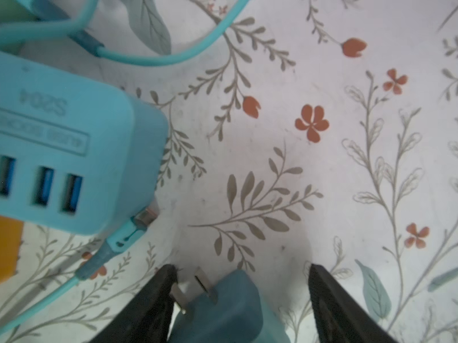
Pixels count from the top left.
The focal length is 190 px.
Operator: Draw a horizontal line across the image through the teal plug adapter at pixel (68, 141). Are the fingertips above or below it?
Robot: below
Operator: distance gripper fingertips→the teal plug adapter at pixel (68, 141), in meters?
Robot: 0.089m
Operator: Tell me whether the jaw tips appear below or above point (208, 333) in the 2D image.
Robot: above
